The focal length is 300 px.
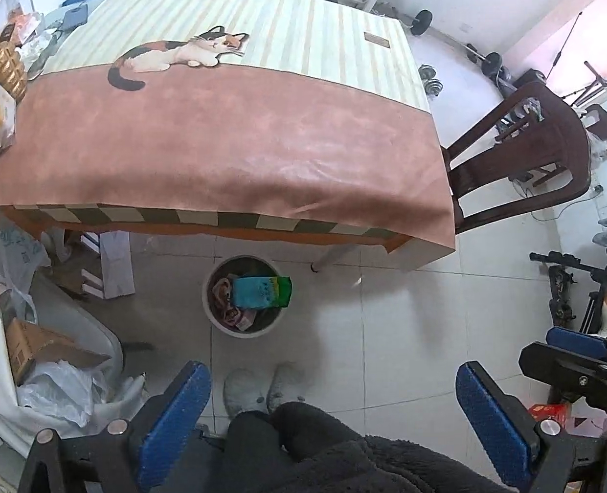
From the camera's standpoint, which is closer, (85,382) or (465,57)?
(85,382)

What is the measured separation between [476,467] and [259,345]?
131.2 centimetres

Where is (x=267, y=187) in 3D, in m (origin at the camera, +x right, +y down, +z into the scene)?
(-0.055, -0.090, 0.450)

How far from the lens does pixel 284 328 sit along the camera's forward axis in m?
1.073

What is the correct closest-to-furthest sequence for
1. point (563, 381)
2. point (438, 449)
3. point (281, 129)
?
point (563, 381)
point (281, 129)
point (438, 449)

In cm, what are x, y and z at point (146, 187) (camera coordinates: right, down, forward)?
(-23.8, -9.3, 40.5)

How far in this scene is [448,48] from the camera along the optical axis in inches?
86.14

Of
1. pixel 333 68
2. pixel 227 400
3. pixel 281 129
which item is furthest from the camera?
pixel 227 400

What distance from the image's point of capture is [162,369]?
3.007 feet

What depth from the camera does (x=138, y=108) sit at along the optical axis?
427 millimetres

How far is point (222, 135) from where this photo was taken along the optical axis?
44.8 cm

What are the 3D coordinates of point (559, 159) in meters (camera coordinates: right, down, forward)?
(0.716, -0.272, 0.599)

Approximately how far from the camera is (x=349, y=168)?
1.603 ft

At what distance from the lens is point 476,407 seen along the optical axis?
8.9 centimetres

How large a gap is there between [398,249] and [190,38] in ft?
2.229

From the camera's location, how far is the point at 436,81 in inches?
66.03

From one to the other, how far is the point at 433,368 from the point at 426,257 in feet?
2.645

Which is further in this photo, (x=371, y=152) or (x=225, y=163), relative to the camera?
(x=371, y=152)

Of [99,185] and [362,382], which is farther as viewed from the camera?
[362,382]

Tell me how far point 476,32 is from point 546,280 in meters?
2.368

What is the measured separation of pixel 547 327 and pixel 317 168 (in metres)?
1.974

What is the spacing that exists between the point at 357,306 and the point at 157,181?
0.938 m

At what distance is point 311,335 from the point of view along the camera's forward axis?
1088mm
